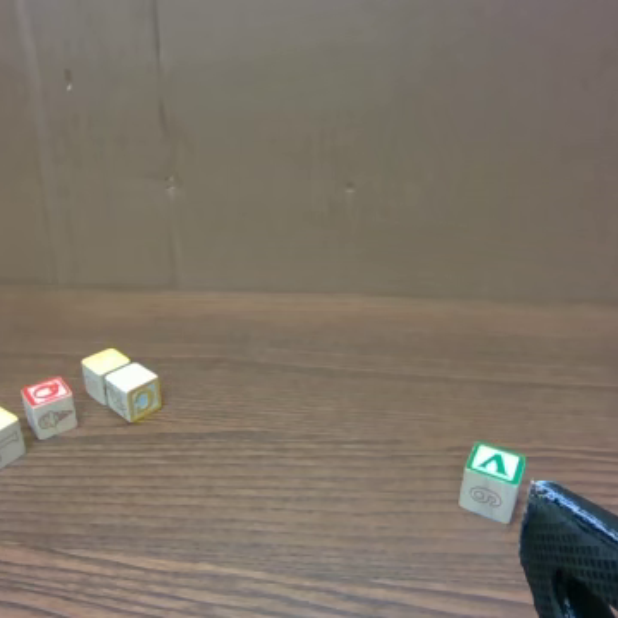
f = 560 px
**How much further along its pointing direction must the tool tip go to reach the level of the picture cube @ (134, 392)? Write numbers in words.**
twenty-eight centimetres

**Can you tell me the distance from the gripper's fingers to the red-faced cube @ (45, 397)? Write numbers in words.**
thirty-five centimetres

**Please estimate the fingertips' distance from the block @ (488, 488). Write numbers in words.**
twenty-eight centimetres

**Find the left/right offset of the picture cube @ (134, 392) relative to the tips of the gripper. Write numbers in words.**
nine centimetres left

